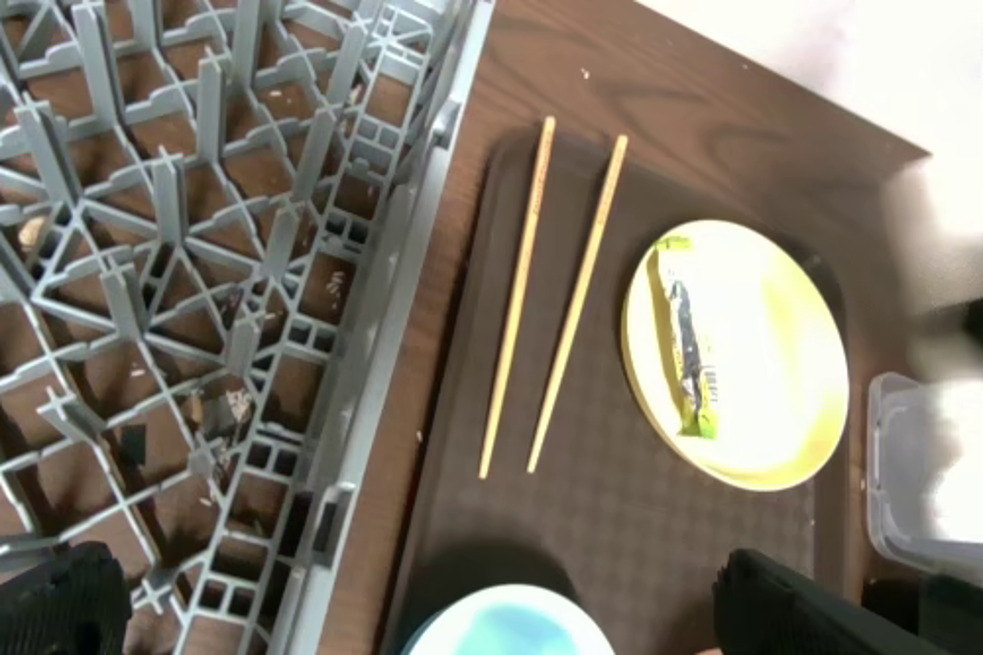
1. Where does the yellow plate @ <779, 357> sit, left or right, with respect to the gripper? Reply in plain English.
Right!
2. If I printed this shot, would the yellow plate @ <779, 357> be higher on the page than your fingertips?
Yes.
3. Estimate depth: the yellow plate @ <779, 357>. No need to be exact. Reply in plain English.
It's 453 mm away.
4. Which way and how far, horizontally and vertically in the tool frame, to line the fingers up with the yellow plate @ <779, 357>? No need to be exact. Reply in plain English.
It's 256 mm right and 129 mm down.
